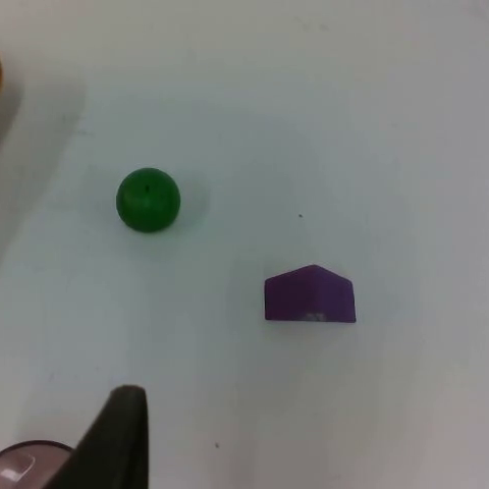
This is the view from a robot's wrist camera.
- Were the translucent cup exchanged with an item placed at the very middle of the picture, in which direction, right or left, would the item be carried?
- Left.
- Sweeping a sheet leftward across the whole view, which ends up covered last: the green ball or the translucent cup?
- The translucent cup.
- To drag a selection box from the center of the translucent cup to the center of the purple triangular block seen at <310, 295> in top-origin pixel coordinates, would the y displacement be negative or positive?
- Negative.
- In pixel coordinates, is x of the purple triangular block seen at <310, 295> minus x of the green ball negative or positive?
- Positive.
